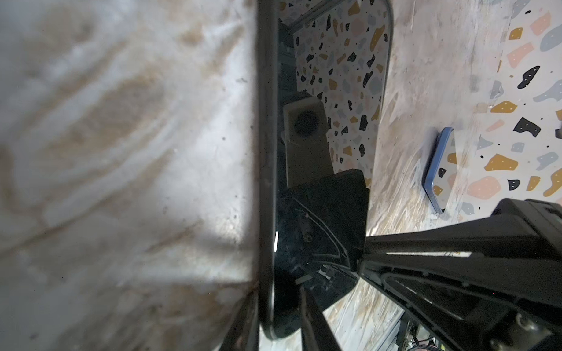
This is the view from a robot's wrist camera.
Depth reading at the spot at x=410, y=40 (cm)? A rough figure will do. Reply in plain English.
About 15 cm from the camera.

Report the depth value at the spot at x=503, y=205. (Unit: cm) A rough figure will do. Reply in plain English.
It's roughly 13 cm from the lens.

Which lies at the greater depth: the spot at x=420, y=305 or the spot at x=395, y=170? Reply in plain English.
The spot at x=395, y=170 is deeper.

